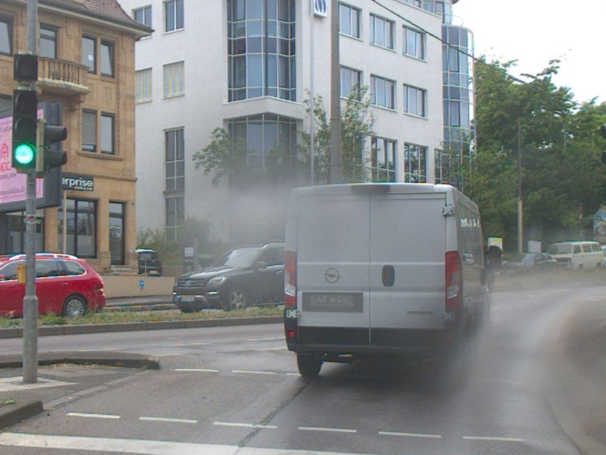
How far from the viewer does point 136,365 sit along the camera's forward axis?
518 inches

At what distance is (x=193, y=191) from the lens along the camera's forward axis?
57.5 meters

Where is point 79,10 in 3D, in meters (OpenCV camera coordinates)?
(-9.41, -8.75, 44.86)

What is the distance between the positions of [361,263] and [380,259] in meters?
0.22

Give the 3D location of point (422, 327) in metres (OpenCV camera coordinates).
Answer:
(1.27, 1.02, 11.69)

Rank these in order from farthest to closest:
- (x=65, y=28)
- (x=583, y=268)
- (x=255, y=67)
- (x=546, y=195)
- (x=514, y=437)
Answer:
1. (x=546, y=195)
2. (x=255, y=67)
3. (x=583, y=268)
4. (x=65, y=28)
5. (x=514, y=437)

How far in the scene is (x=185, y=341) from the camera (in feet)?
57.2

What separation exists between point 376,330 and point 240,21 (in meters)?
47.3

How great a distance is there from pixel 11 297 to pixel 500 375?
1211 centimetres

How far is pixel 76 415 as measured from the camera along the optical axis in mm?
9142

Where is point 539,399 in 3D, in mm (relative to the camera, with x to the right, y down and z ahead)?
(2407, 1682, 11354)

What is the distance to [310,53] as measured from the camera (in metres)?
57.9

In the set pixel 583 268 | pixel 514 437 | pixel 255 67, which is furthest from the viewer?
pixel 255 67

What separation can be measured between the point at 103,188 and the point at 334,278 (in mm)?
35382

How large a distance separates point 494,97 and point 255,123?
91.0ft

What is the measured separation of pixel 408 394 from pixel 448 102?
61.0 metres

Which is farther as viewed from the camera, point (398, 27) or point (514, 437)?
point (398, 27)

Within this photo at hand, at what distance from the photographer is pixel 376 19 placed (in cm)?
6371

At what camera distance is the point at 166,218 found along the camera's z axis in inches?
2310

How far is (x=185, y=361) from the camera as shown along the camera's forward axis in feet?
46.1

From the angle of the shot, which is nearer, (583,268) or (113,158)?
(113,158)

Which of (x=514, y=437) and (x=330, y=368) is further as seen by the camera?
(x=330, y=368)

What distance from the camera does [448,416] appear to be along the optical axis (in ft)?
33.1
